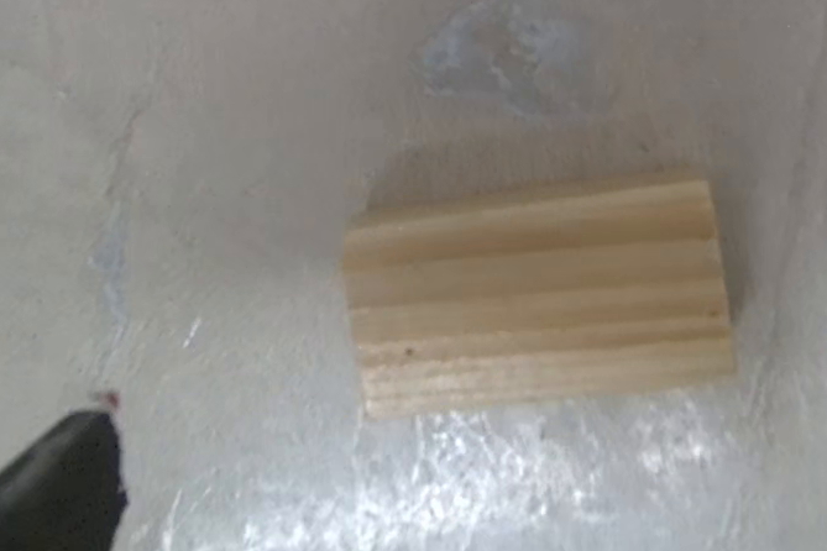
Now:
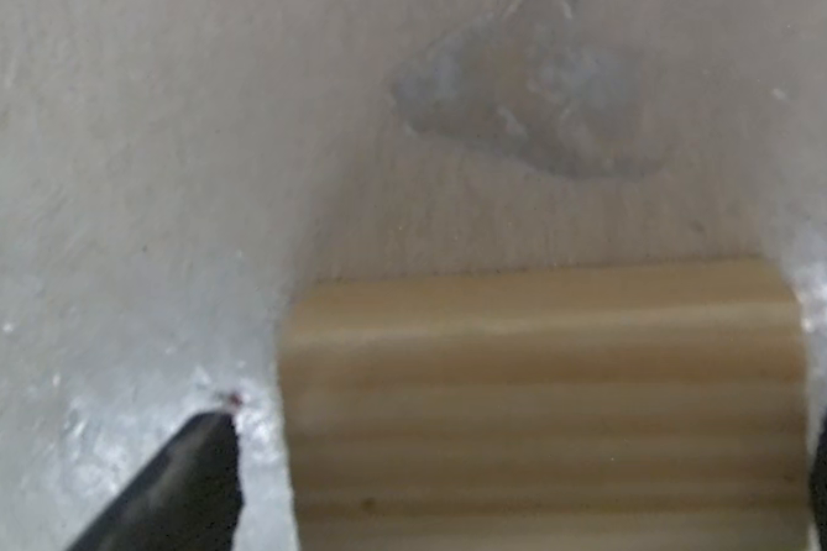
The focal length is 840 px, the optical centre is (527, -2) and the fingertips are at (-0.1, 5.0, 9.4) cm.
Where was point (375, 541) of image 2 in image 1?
[416, 382]
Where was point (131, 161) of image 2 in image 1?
[235, 128]
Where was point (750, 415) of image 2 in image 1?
[681, 266]
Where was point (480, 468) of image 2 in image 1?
[486, 315]
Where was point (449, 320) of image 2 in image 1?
[460, 212]
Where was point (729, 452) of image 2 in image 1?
[668, 296]
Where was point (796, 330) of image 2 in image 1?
[709, 202]
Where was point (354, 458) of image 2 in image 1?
[397, 319]
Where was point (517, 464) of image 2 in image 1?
[512, 310]
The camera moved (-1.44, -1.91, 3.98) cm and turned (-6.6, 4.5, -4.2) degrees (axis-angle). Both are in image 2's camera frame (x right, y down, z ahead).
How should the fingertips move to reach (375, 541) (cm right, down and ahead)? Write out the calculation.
In image 1: (416, 382)
Lens distortion: small
Corrected for the turn = (416, 382) rotated by (6.6, -4.5, 4.2) degrees = (331, 264)
Shift in y = 264 - 541 = -277 px
Pixels from centre = 264 - (-2) = 266 px
Depth = (focal length × move down - pixels from centre × move ahead) / shift = (840 × (-1.91) - 266 × 3.98) / (-277) = (-1604.4 - 1058.68) / (-277) = -2663.08 / (-277) = 9.6 cm
Right of the camera ≈ -1.7 cm
Down from the camera ≈ 5.8 cm
Offset = (right, down, depth) - fingertips = (-1.7, 5.8, 9.6) - (-0.1, 5.0, 9.4) = (-1.6, 0.8, 0.2) cm
Between the fingers? yes
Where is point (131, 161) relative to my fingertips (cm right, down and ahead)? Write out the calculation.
In image 1: (235, 128)
Lens distortion: small
Corrected for the turn = (235, 128) rotated by (6.6, -4.5, 4.2) degrees = (157, 8)
Shift in y = 8 - 161 = -153 px
Pixels from centre = 8 - (-2) = 10 px
Depth = (focal length × move down - pixels from centre × move ahead) / shift = (840 × (-1.91) - 10 × 3.98) / (-153) = (-1604.4 - 39.8) / (-153) = -1644.2 / (-153) = 10.7 cm
Right of the camera = (x - centre x) × depth / focal length = (131 - 527) × 10.7 / 840 = -5.0 cm
Down from the camera = (y - centre y) × depth / focal length = (161 - (-2)) × 10.7 / 840 = 2.1 cm
Offset = (right, down, depth) - fingertips = (-5.0, 2.1, 10.7) - (-0.1, 5.0, 9.4) = (-4.9, -2.9, 1.3) cm
Between the fingers? no
